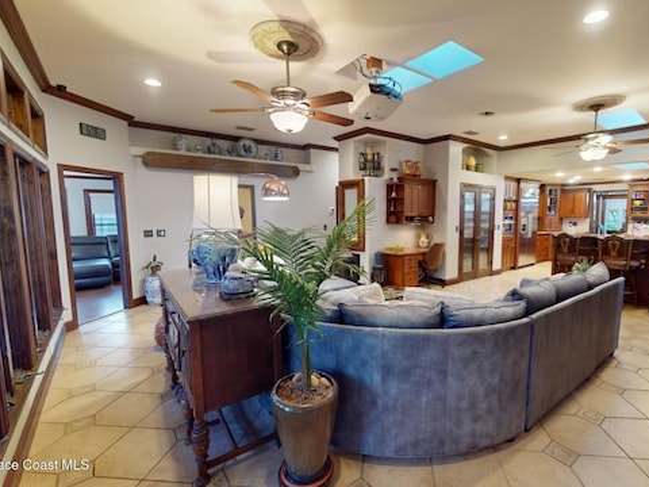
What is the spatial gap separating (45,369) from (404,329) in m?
3.13

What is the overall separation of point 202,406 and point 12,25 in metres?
3.01

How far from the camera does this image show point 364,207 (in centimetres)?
176

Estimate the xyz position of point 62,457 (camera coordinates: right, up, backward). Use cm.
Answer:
(-154, -129, -223)

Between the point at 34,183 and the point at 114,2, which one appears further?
the point at 34,183

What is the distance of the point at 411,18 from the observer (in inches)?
89.7

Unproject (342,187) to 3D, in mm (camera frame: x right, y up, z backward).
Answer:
(387, 1044, -6171)

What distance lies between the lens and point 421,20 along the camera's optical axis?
90.7 inches

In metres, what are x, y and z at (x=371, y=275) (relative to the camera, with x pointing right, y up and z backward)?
(0.89, -0.57, -5.97)

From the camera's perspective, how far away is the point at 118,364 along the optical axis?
3.44 meters

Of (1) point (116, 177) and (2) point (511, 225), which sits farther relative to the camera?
(2) point (511, 225)

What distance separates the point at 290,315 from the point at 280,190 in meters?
3.40

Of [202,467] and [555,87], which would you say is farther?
[555,87]

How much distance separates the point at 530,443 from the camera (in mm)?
1949

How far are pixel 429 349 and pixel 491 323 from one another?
16.9 inches

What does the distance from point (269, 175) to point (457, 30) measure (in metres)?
4.39

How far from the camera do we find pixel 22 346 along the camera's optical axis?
2.78 m

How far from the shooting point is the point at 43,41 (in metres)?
3.00

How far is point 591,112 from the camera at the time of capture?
4053 mm

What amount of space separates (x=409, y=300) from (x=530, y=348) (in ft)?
2.74

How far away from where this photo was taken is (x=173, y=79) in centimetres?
364

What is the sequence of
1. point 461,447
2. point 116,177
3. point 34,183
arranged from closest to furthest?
point 461,447 < point 34,183 < point 116,177

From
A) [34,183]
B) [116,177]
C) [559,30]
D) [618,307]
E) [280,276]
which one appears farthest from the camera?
[116,177]
